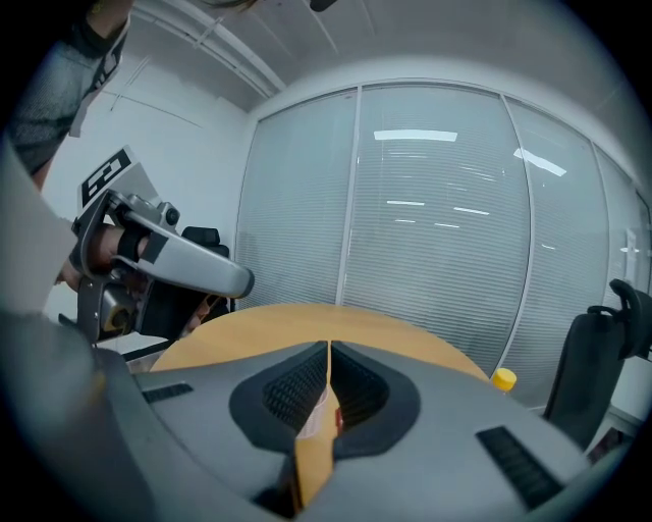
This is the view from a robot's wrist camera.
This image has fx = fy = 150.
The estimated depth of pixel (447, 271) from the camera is 70.0 centimetres.
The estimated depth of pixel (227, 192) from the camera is 134.3 centimetres.
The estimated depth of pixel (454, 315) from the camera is 68.2 centimetres.
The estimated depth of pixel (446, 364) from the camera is 38.0 centimetres.
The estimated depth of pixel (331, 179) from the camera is 95.2 centimetres.
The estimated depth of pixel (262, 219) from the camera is 121.5 centimetres.
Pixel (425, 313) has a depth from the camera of 75.4 centimetres.
